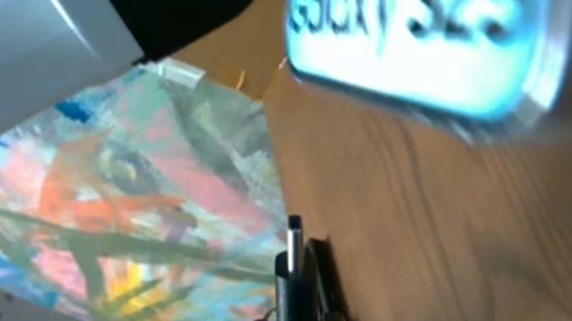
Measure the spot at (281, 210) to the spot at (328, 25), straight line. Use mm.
1052 mm
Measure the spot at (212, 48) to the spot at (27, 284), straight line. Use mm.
726 mm
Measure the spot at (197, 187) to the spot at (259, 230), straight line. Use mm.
189 mm
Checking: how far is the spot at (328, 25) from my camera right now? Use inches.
3.1 in
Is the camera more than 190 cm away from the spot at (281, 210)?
no
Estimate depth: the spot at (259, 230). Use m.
1.152 m
